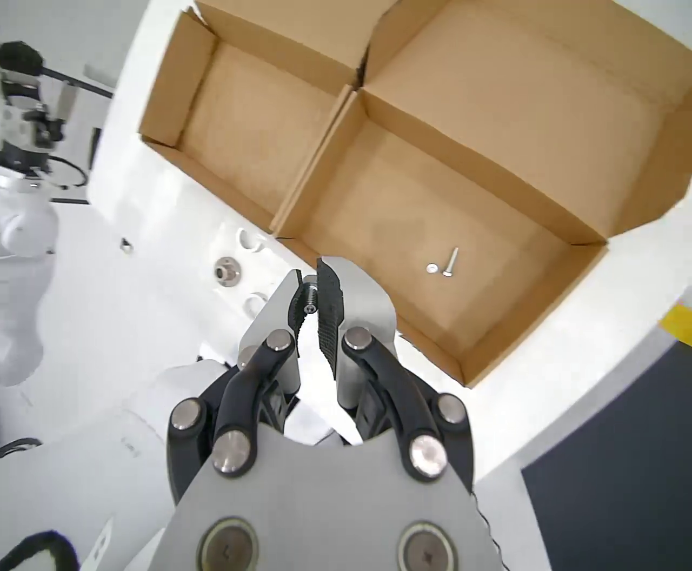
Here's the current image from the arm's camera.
Question: Which is at a greater distance from the camera, the small washer at (x=431, y=266) or the small dark screw at (x=311, y=294)?
Answer: The small washer

Question: which is deeper point (x=175, y=72) or point (x=90, y=154)
Answer: Point (x=90, y=154)

Question: Point (x=269, y=43) vs point (x=179, y=453), which is nearer the lens?
Answer: Point (x=179, y=453)

Question: distance from camera to point (x=111, y=546)?
Answer: 0.303m

Question: Quick one: depth of point (x=58, y=356)?
Answer: 2.187m

Question: how far between point (x=175, y=72) and the small dark screw at (x=311, y=294)
Answer: 0.510m

Question: Give me the depth of point (x=311, y=542).
Answer: 0.045m

